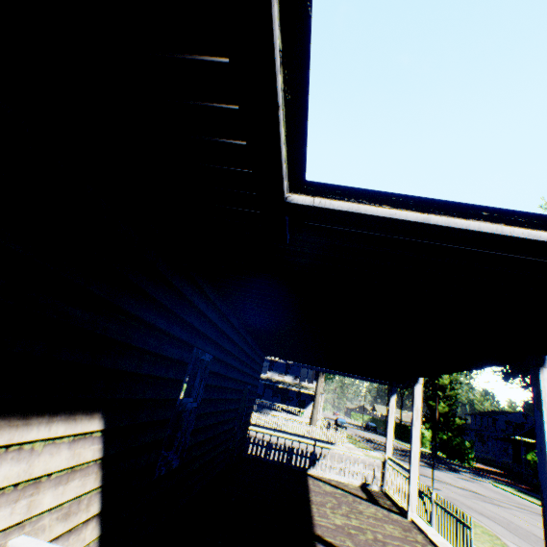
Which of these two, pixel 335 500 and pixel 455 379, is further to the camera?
pixel 455 379

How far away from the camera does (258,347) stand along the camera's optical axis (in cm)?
995

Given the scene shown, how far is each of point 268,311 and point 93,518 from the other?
342 centimetres

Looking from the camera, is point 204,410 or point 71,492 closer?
point 71,492

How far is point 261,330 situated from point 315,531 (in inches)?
157

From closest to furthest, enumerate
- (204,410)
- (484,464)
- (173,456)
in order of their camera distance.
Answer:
1. (173,456)
2. (204,410)
3. (484,464)

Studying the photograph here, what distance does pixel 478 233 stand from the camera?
6.09 feet

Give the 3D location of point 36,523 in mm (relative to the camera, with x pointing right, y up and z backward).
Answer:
(-1557, -1641, -2090)

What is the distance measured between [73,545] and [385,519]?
24.5ft

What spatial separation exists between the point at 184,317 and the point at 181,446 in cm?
225

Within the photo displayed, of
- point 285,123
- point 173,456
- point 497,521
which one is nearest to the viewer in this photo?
point 285,123

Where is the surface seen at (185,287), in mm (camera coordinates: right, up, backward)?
(-1045, -168, -3695)

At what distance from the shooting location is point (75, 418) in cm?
227

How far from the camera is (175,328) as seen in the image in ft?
11.9

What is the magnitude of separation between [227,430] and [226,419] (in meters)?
0.51

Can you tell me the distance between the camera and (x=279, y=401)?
147 ft

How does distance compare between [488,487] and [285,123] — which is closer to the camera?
[285,123]

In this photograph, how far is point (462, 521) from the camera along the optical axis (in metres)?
8.24

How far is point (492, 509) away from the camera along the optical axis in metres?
15.6

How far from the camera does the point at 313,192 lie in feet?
6.52

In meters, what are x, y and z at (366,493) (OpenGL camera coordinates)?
(2.86, -6.72, -9.34)

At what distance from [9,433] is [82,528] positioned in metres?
1.45

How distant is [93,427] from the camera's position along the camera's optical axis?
98.2 inches
